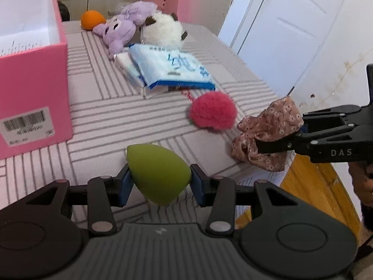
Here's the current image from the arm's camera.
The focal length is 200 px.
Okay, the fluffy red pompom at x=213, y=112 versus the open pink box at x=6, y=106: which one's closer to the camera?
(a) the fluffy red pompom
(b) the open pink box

b

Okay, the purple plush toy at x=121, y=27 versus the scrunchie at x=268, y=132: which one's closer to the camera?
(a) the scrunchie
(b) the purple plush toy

a

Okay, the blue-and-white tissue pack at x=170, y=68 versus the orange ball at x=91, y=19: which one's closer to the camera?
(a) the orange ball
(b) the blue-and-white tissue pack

b

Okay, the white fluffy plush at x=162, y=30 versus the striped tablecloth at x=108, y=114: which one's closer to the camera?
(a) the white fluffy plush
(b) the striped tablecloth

b

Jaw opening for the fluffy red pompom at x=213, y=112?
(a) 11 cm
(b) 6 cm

b

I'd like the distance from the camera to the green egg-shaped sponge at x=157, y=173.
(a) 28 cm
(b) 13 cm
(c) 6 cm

b

